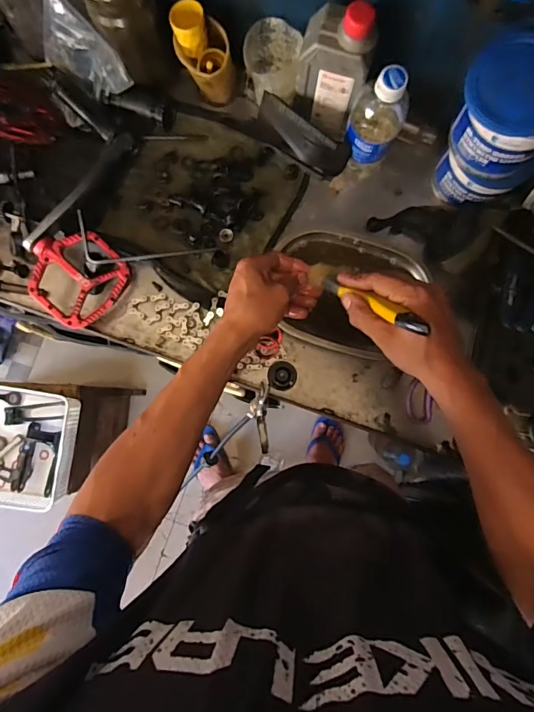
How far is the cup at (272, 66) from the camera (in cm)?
58.1
